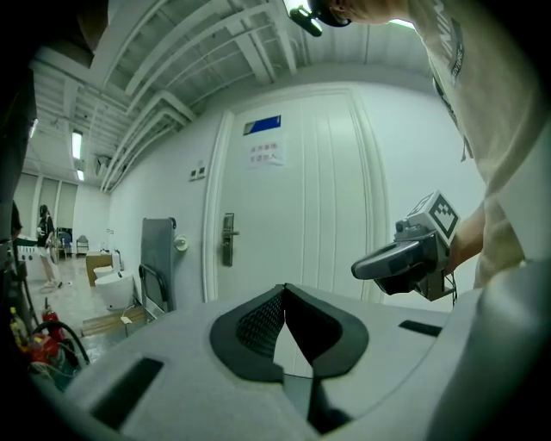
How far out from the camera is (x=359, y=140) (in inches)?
23.03

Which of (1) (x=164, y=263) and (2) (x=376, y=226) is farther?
(1) (x=164, y=263)

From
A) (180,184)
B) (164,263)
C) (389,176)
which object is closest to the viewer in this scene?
(389,176)

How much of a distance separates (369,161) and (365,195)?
19.2 cm

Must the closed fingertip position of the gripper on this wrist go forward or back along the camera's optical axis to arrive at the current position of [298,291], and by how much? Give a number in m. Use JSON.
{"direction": "back", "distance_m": 0.021}

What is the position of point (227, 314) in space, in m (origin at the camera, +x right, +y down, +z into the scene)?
(-0.029, 0.052, 0.059)

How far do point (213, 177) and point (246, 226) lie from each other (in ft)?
1.488

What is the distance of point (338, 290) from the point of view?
567mm

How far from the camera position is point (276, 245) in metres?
0.687

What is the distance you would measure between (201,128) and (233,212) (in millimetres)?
992

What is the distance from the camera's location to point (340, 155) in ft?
2.024

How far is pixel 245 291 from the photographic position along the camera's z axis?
28.47 inches

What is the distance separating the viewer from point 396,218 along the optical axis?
50.1 centimetres

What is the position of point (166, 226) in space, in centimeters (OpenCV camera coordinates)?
(-79.6, 5.3, 73.6)

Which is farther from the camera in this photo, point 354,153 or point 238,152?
point 238,152

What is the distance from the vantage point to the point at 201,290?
82.9 centimetres

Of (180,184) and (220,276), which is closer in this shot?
(220,276)

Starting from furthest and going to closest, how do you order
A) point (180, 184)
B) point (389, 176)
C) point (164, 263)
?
point (180, 184)
point (164, 263)
point (389, 176)

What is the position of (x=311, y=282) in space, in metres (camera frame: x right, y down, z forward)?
(0.157, 0.321, 0.614)

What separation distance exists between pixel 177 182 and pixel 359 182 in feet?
4.765

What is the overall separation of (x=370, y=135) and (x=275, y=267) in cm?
91.3

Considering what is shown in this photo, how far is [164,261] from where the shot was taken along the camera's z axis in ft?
2.341

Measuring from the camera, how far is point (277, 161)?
729 millimetres

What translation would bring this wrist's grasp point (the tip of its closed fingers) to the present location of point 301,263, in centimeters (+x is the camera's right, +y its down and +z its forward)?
(10.1, 17.1, 52.8)

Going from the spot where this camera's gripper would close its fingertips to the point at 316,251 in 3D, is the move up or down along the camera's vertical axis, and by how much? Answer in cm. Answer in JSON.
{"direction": "down", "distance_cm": 10.4}

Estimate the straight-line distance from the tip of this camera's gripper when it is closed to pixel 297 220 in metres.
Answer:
0.561

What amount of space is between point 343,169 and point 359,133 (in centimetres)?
25.4
